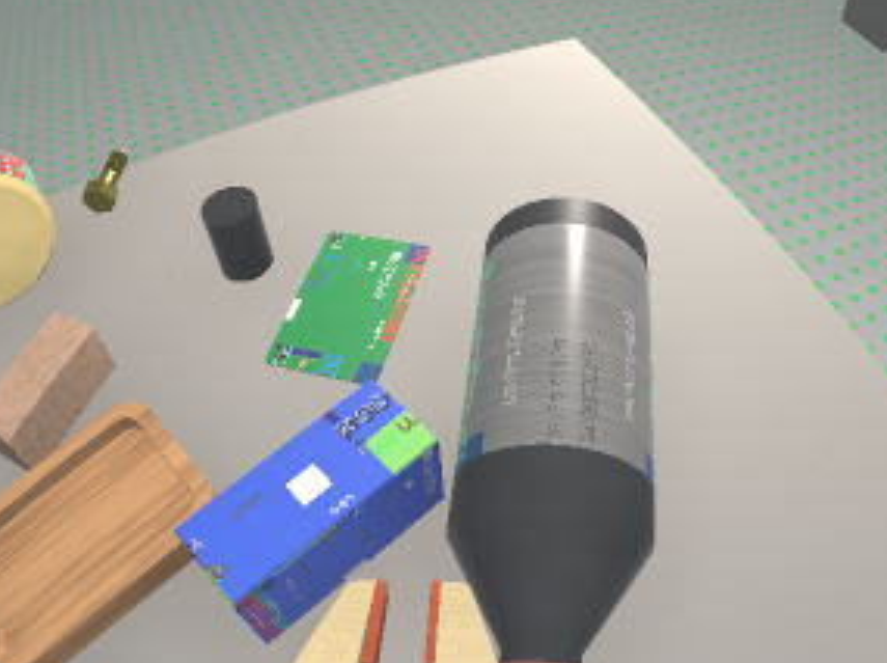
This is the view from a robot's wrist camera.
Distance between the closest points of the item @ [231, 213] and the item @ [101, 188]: 3.3 inches
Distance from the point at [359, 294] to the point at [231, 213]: 2.8 inches
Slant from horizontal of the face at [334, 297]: 0°
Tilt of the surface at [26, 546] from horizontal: 0°
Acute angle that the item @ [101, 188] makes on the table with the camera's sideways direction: 87°
